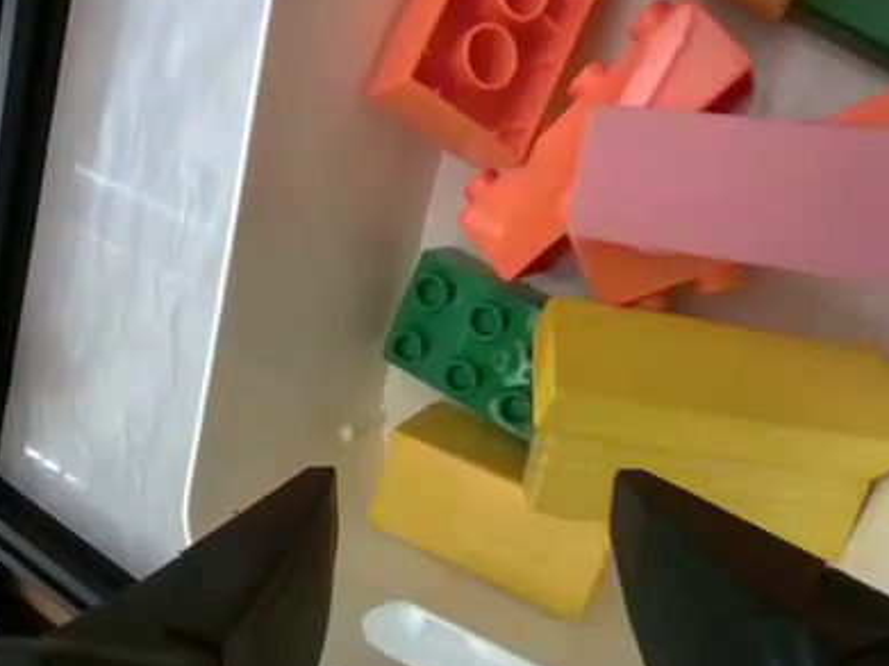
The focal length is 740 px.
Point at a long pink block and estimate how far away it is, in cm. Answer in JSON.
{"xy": [842, 203], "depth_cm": 12.4}
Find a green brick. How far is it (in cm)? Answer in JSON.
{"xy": [462, 330], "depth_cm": 19.0}
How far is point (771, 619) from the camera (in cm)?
6.6
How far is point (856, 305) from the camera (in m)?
0.166
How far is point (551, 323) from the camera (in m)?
0.153
